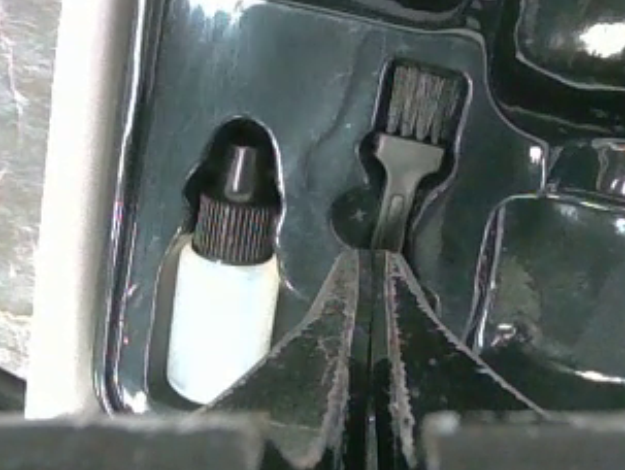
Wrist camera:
What's the distance to the spot at pixel (11,42) from the camera position? (Unit: centimetres) Number only.
20.8
What's the distance to the spot at pixel (184,244) from the camera position? (Unit: centimetres) Number only.
15.8
What's the distance to the spot at pixel (199,174) from the camera position? (Unit: centimetres) Number only.
15.2
What's the distance to the spot at pixel (353,231) from the camera position? (Unit: centimetres) Number only.
15.0
What's the distance to the spot at pixel (442,351) from the camera position? (Unit: centimetres) Number only.
9.7
What's the distance to the spot at pixel (196,363) from the camera position? (Unit: centimetres) Number only.
16.8
Checking: how far is the spot at pixel (498,361) from the spot at pixel (353,231)? (Unit: centimetres) Number only.
3.7
What's the depth to the spot at pixel (498,361)? (Unit: centimetres) Number only.
15.3
